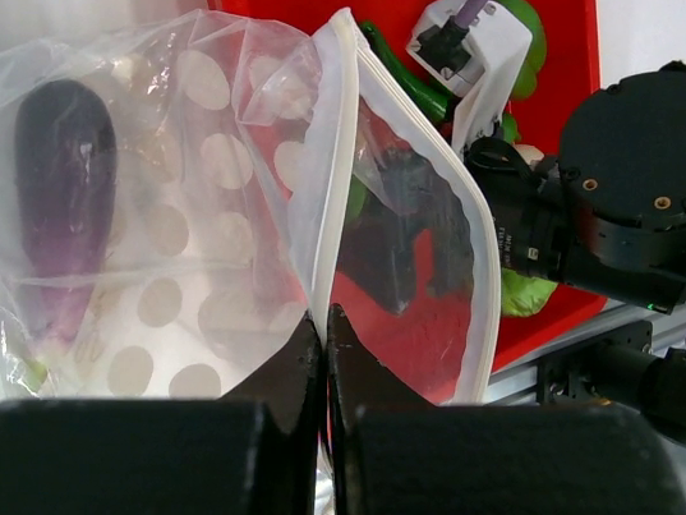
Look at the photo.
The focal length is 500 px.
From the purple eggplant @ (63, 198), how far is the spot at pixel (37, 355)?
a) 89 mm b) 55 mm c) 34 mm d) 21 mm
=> a
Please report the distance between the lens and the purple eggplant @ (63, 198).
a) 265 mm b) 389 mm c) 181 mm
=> a
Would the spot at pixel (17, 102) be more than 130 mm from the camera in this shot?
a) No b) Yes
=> b
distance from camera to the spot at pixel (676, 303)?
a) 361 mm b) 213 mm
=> b
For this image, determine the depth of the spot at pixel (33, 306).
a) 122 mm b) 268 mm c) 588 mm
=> b
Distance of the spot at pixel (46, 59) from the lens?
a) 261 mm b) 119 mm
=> a
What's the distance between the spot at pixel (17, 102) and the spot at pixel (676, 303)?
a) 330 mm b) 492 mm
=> a
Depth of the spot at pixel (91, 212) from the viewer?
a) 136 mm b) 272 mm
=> b
